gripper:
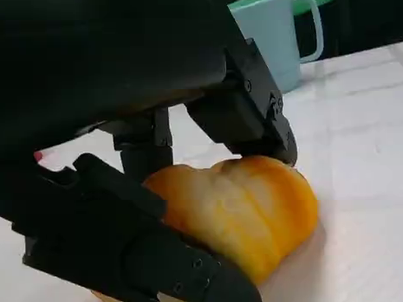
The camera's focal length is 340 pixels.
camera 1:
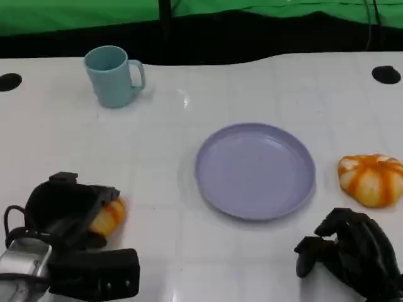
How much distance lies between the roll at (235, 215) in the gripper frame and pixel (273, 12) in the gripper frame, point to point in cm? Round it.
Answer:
27
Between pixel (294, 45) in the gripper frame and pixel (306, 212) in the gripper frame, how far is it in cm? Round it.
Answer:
28
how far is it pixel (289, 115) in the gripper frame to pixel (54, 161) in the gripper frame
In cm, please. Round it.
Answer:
29
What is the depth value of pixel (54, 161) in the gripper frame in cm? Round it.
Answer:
44
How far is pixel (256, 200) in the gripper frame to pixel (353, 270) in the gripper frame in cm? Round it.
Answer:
5
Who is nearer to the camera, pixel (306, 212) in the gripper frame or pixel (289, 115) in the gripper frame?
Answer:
pixel (306, 212) in the gripper frame
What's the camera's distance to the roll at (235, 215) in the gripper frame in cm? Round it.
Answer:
12
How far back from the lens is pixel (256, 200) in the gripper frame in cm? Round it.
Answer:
13
